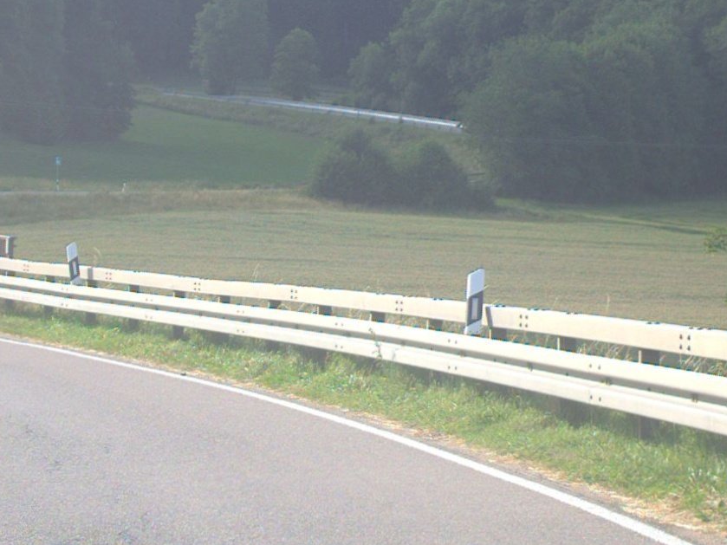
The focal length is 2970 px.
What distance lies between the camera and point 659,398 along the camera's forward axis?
17.8m

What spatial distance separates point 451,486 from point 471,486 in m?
0.12

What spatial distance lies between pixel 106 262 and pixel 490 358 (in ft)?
51.8

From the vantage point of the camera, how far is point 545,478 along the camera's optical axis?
18143 mm

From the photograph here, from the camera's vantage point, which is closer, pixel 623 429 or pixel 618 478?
pixel 618 478

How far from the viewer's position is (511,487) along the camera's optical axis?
57.7ft

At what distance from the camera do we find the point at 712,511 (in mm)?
15351

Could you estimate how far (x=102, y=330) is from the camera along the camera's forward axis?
37299 mm

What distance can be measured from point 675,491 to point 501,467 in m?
2.44

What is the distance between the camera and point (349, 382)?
26.4 meters

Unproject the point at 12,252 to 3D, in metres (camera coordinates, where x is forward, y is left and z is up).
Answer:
(46.75, 5.54, 0.31)

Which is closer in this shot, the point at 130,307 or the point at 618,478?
the point at 618,478

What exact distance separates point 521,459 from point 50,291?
21.3 m

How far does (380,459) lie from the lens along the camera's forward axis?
19740 millimetres

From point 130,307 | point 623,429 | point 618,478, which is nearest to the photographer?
point 618,478

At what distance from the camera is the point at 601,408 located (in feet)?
67.2

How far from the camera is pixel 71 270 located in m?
39.9

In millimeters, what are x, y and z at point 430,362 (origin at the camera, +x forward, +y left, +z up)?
(24255, -547, -733)

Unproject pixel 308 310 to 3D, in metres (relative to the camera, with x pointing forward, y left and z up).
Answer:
(30.29, 0.57, -0.39)

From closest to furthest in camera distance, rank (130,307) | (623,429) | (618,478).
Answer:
(618,478), (623,429), (130,307)

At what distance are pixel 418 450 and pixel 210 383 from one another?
27.8 ft

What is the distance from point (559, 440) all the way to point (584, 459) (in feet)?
3.38
